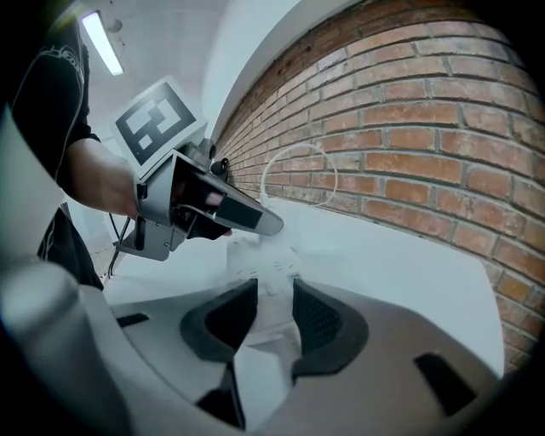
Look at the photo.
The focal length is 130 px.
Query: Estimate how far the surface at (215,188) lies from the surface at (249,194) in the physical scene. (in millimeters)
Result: 957 millimetres
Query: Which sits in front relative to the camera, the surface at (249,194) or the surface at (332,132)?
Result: the surface at (332,132)
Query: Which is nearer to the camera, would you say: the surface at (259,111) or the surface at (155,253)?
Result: the surface at (155,253)
